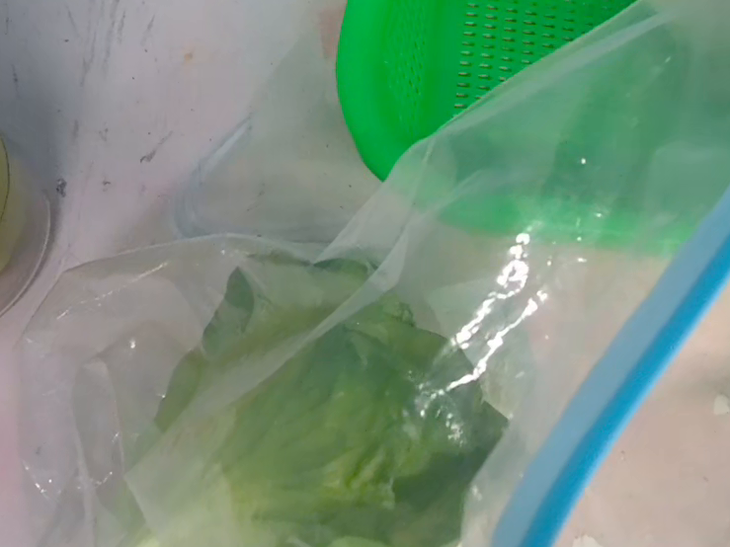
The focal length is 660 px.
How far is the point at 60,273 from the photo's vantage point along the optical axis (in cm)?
35.4

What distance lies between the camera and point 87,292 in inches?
13.74

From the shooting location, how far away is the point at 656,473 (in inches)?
12.11

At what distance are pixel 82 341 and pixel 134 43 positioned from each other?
153 millimetres

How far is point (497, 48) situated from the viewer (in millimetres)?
373

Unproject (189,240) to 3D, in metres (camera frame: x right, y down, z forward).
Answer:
(-0.081, -0.016, 0.353)

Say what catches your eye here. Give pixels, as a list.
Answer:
- clear bag [601,172]

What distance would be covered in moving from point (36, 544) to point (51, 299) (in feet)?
0.33

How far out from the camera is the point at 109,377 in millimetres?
337

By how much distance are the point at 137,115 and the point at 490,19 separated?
0.20m

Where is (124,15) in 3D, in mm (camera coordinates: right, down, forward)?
(-127, -135, 395)

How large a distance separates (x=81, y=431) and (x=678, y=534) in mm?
276

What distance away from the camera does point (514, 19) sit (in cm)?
37.9

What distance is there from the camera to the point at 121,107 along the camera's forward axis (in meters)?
0.38

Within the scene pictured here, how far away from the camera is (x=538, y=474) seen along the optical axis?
0.295 feet
